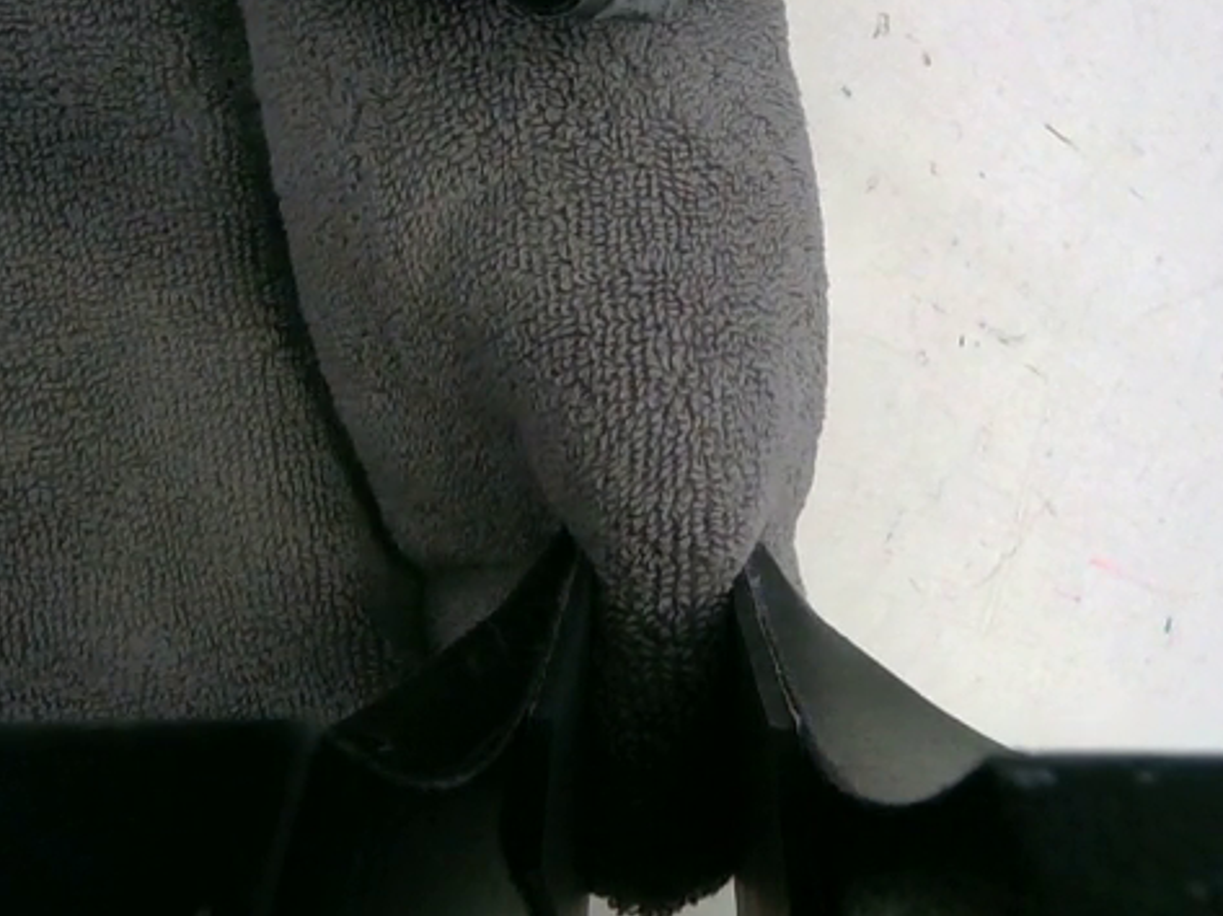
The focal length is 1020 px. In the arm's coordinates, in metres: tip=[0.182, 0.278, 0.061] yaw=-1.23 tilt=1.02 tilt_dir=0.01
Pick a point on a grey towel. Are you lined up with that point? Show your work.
Grey towel: pixel (492, 226)
Where the gripper would land if lowered straight down: (538, 544)
Error right in the picture ≈ -0.030 m
Error up in the picture ≈ 0.043 m
Picture right, in the arm's axes = (cos(yaw), sin(yaw)) = (cos(-1.23), sin(-1.23)) = (0.334, -0.942)
Picture up, in the arm's axes = (-sin(yaw), cos(yaw)) = (0.942, 0.334)
Move = error right × picture right + error up × picture up = -0.030 × (0.334, -0.942) + 0.043 × (0.942, 0.334) = (0.030, 0.043) m
Goal = tip + move = (0.182, 0.278) + (0.030, 0.043) = (0.212, 0.321) m
Length of the move = √(0.030² + 0.043²) = 0.052 m
Lined up (within 0.02 m)? 0.052 ≥ 0.02, so no
